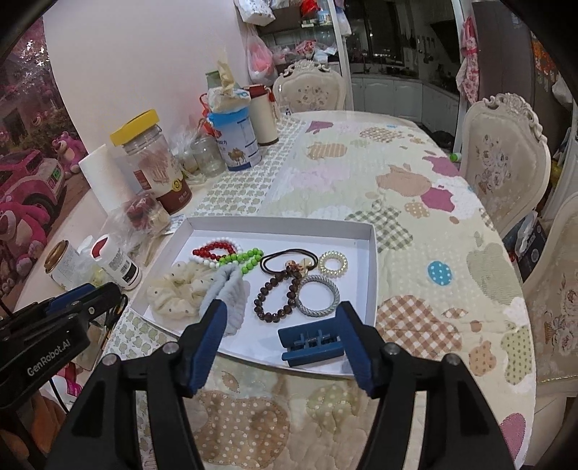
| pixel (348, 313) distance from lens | 0.108m |
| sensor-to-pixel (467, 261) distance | 0.248m |
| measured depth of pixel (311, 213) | 0.384m |
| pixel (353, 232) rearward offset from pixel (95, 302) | 0.204m |
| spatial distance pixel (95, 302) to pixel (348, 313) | 0.165m |
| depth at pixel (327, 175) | 0.457m |
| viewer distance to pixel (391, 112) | 2.436m |
